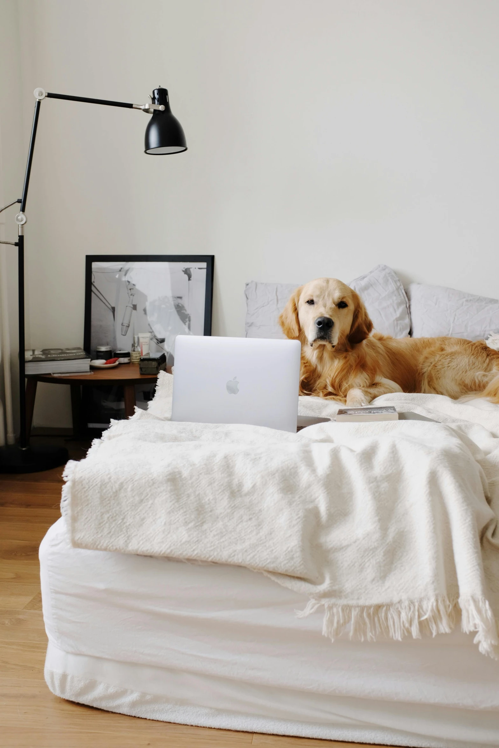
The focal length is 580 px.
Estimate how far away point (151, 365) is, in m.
2.59
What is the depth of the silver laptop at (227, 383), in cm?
145.9
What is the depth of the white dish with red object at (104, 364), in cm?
273.6
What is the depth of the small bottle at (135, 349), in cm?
288.1
